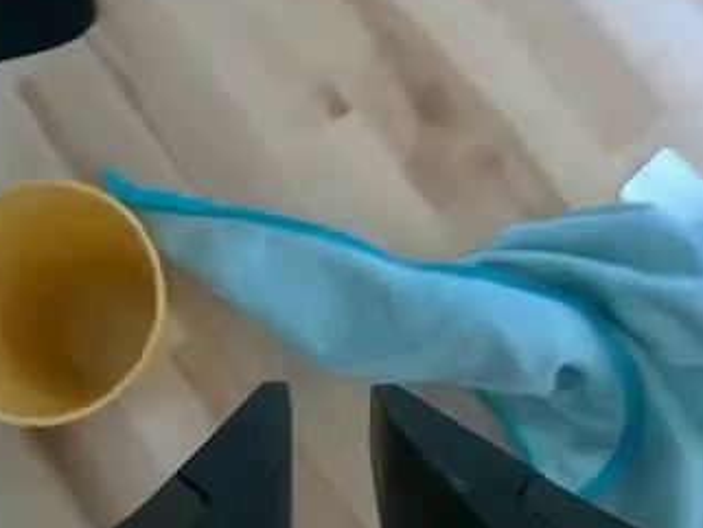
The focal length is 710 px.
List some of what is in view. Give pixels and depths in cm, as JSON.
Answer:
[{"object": "light blue cloth", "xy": [570, 338], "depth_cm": 30.9}]

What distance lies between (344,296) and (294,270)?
0.027 m

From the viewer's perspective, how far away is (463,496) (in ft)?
0.240

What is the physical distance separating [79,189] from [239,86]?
0.467 ft

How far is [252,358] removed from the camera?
1.109 ft

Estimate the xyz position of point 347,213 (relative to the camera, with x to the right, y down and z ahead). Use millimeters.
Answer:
(-3, -25, 356)

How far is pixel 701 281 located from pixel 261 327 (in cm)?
19.0

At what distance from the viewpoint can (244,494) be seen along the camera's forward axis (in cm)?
6.9

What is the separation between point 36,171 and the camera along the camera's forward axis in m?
0.344

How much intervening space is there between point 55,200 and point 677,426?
277 millimetres

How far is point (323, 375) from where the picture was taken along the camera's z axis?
0.340 m

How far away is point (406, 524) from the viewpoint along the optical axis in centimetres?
9.1

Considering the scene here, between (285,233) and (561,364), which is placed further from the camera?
(285,233)

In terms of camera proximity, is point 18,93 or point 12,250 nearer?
point 12,250

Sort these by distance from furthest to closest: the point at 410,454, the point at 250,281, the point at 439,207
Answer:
the point at 439,207, the point at 250,281, the point at 410,454

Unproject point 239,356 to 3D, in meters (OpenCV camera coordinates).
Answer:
(-0.054, 0.044, 0.337)

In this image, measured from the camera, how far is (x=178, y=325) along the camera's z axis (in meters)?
0.337

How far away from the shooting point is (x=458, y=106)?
37.2 centimetres
